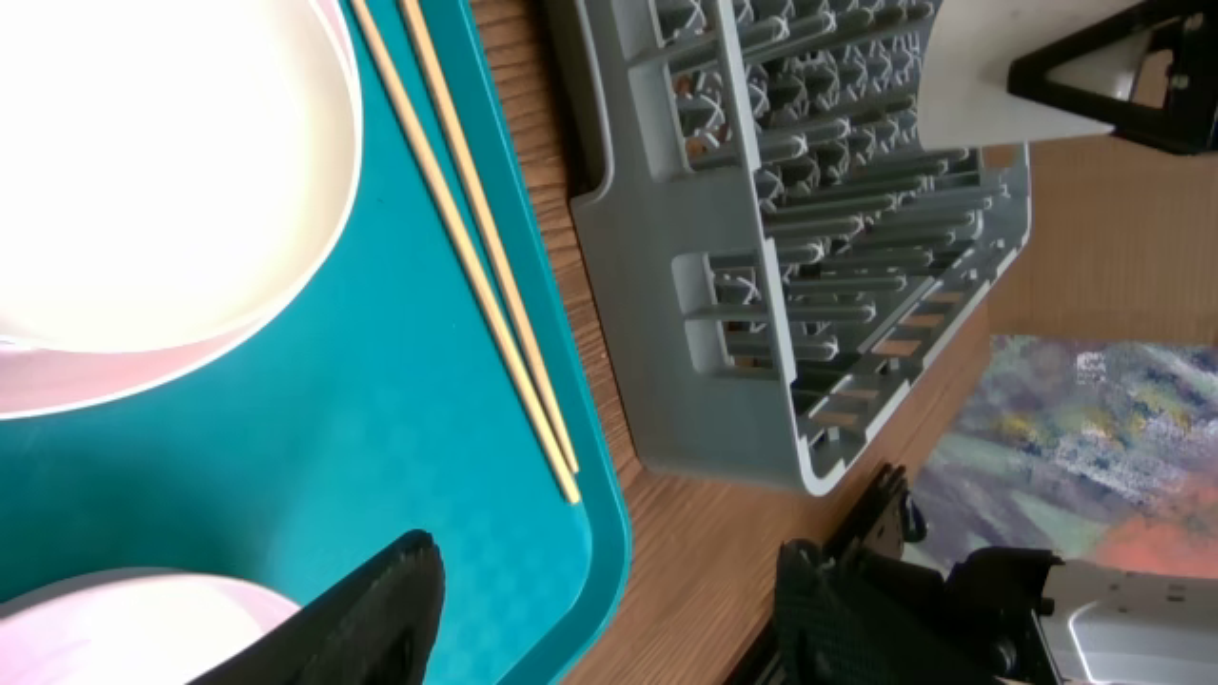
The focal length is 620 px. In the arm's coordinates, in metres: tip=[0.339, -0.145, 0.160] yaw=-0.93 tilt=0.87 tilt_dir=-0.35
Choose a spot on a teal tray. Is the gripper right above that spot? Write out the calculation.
Teal tray: at (345, 438)
Going straight down, the gripper lands at: (269, 427)
Gap right in the picture ≈ 0.026 m
Gap up in the picture ≈ -0.007 m
Picture right, in the arm's axes = (cos(yaw), sin(yaw)) = (cos(-0.93), sin(-0.93)) = (0.598, -0.802)
Picture up, in the arm's axes = (-sin(yaw), cos(yaw)) = (0.802, 0.598)
Move = gap right × picture right + gap up × picture up = 0.026 × (0.598, -0.802) + (-0.007) × (0.802, 0.598) = (0.010, -0.025) m
Target = tip + move = (0.339, -0.145) + (0.010, -0.025) = (0.349, -0.170) m
Distance to move = √(0.010² + (-0.025)²) = 0.027 m
Lined up (within 0.02 m)? 0.027 ≥ 0.02, so no
